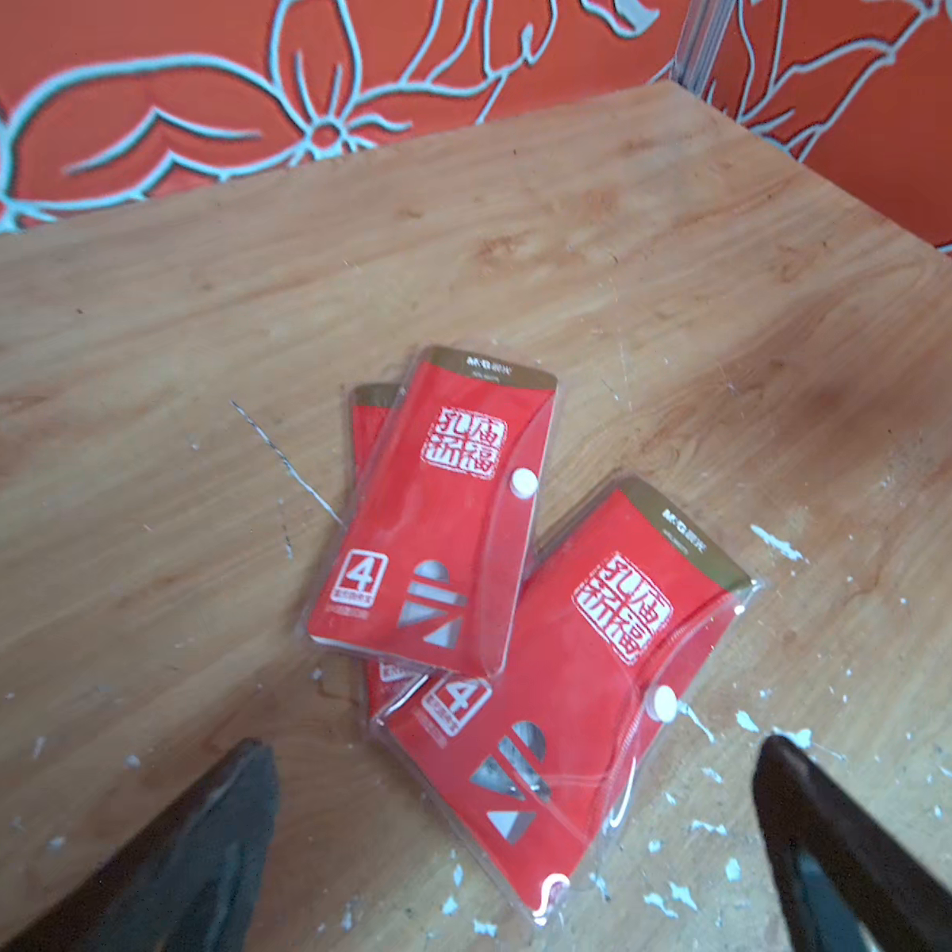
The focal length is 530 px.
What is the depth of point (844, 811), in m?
0.077
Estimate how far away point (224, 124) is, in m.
0.382
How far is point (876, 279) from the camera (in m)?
0.435
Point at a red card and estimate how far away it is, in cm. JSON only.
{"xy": [527, 745], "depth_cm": 19.5}
